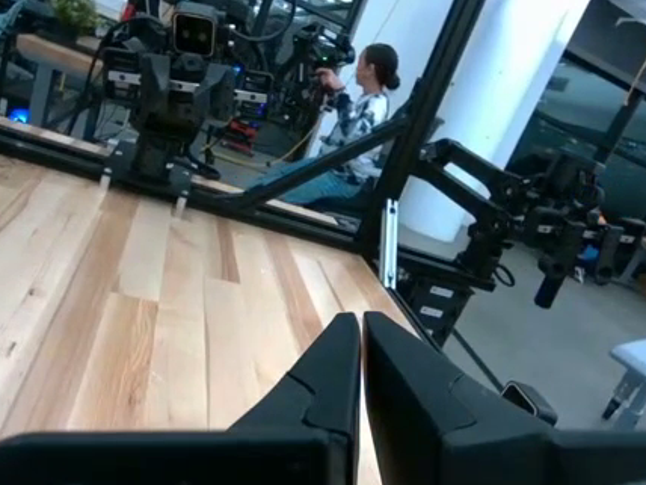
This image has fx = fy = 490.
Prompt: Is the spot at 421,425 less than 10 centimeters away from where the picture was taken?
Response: Yes.

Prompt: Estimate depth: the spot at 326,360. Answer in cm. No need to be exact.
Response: 8 centimeters.

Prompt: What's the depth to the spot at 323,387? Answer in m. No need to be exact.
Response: 0.07 meters.

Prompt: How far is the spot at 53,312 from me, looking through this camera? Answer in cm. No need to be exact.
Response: 38 centimeters.

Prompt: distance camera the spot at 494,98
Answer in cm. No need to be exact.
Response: 335 centimeters.

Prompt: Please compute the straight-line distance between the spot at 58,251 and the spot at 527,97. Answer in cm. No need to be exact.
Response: 347 centimeters.

